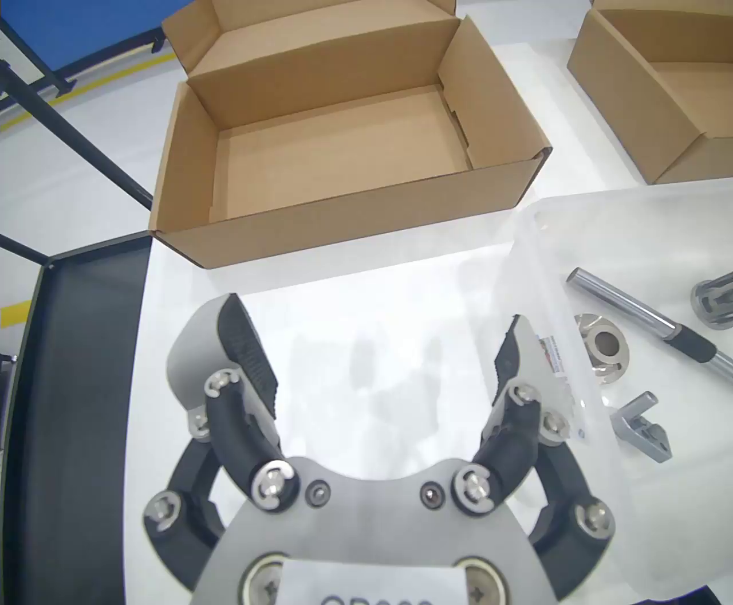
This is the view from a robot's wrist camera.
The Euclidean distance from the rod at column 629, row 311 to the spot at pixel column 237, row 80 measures 43 centimeters.
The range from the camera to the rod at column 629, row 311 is 21 centimeters.
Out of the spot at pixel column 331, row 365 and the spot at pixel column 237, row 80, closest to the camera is the spot at pixel column 331, row 365.
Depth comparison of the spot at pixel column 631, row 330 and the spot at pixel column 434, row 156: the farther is the spot at pixel column 434, row 156.
